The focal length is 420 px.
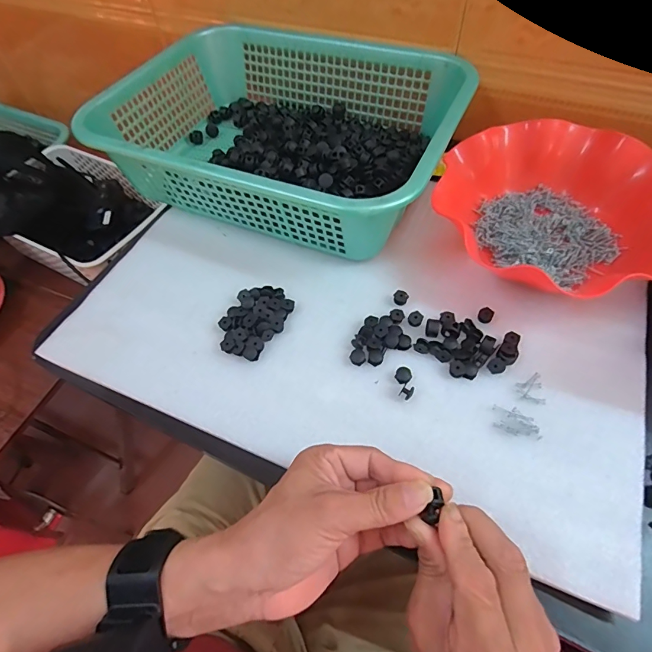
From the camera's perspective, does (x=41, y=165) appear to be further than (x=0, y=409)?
Yes

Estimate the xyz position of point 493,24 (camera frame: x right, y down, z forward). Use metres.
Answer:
(0.183, -0.330, 0.457)

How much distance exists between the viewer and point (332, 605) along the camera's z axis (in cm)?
45.7

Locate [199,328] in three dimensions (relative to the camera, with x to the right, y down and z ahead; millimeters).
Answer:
(-124, 3, 409)

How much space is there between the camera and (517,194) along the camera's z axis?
0.470 metres

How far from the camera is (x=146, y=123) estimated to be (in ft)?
1.728

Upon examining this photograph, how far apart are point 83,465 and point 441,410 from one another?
1.048m

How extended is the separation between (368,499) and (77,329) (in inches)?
13.24

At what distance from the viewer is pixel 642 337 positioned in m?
0.375

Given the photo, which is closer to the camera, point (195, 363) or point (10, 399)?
point (195, 363)

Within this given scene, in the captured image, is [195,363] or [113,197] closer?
[195,363]

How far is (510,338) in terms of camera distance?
1.223 feet

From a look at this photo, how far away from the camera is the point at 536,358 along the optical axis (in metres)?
0.366

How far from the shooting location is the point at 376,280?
1.401 feet

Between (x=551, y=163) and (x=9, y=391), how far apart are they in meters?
0.789

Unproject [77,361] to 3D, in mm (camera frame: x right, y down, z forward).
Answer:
(-237, 34, 398)

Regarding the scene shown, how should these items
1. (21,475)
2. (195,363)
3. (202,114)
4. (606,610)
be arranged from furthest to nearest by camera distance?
(21,475) > (202,114) > (195,363) > (606,610)

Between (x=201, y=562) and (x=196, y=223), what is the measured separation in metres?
0.358

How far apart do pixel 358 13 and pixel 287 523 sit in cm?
57.1

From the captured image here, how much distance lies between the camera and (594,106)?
18.71 inches

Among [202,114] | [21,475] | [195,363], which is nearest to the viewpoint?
[195,363]

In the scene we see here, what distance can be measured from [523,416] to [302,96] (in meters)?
0.505

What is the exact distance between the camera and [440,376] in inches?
14.33
